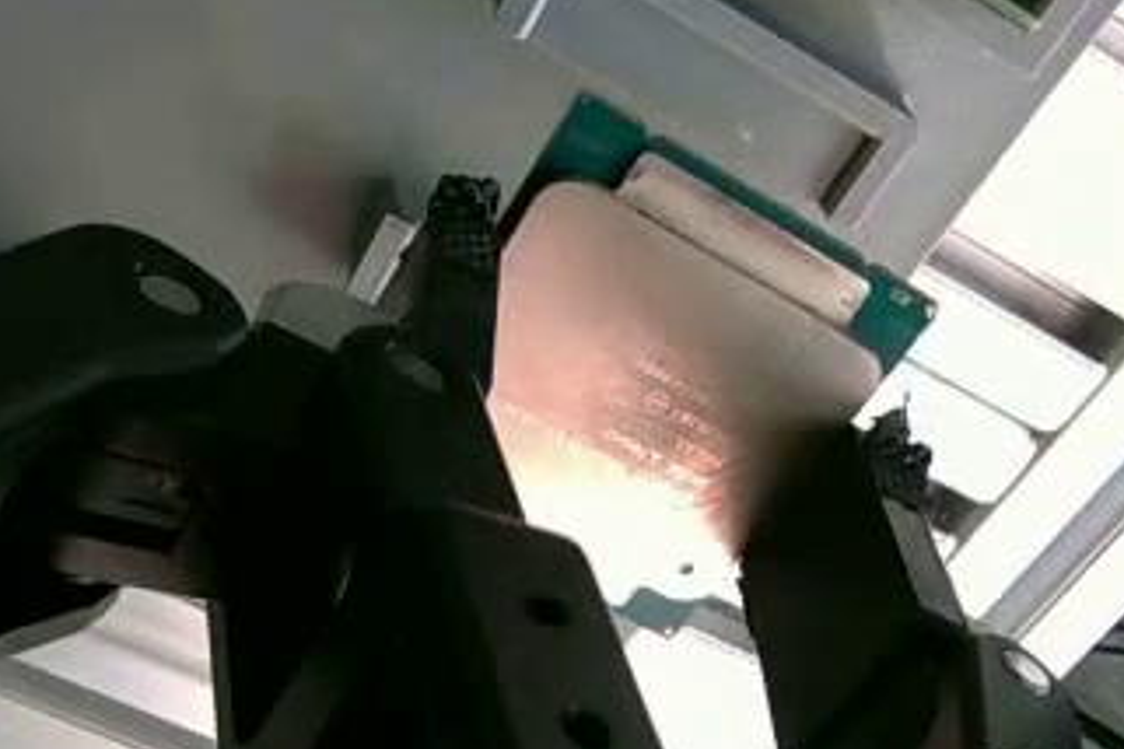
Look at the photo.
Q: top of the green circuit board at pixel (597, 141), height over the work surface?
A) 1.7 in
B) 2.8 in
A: B
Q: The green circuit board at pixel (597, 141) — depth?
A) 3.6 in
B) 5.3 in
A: B
